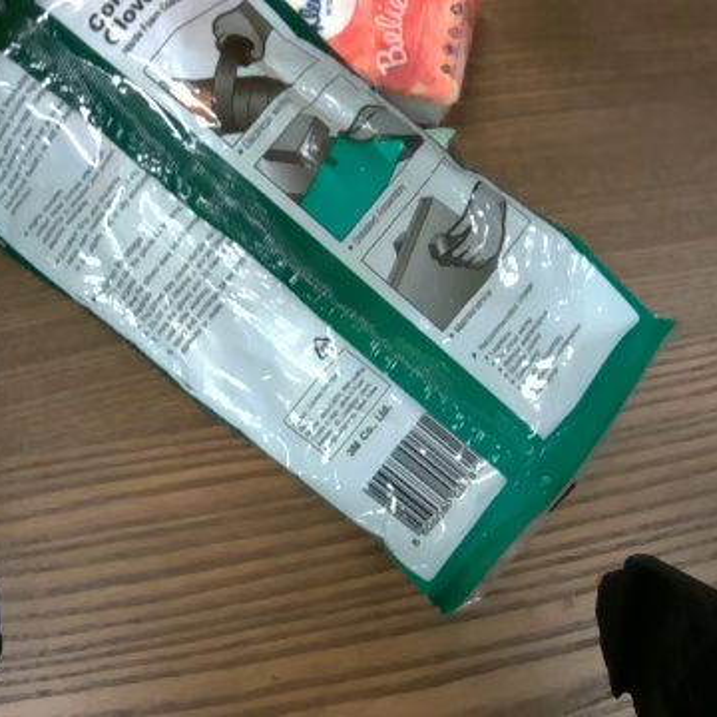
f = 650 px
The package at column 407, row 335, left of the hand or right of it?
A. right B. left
A

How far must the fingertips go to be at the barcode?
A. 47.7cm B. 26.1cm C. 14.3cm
C

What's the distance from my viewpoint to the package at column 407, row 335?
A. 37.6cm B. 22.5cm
B

